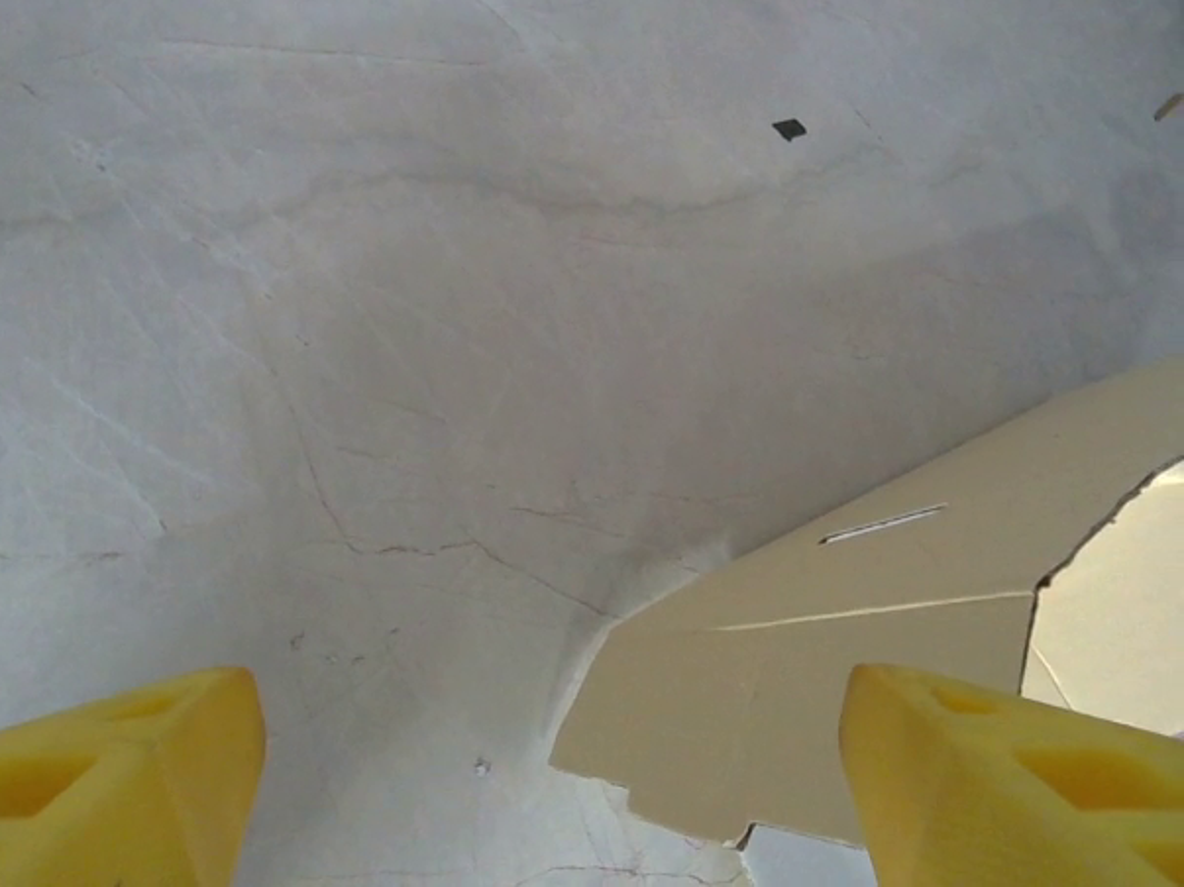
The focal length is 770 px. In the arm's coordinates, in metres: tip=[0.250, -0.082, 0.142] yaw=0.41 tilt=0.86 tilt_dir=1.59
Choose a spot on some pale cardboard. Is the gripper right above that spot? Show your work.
Pale cardboard: pixel (705, 709)
Going straight down, the gripper lands at: (358, 691)
Gap right in the image ≈ 0.061 m
Gap up in the image ≈ -0.003 m
Image right, in the arm's axes = (cos(yaw), sin(yaw)) = (cos(0.41), sin(0.41)) = (0.917, 0.399)
Image up, in the arm's axes = (-sin(yaw), cos(yaw)) = (-0.399, 0.917)
Move = gap right × image right + gap up × image up = 0.061 × (0.917, 0.399) + (-0.003) × (-0.399, 0.917) = (0.057, 0.022) m
New position = tip + move = (0.250, -0.082) + (0.057, 0.022) = (0.307, -0.060) m
Distance to move = √(0.057² + 0.022²) = 0.061 m
Lined up (within 0.02 m)? 0.061 ≥ 0.02, so no
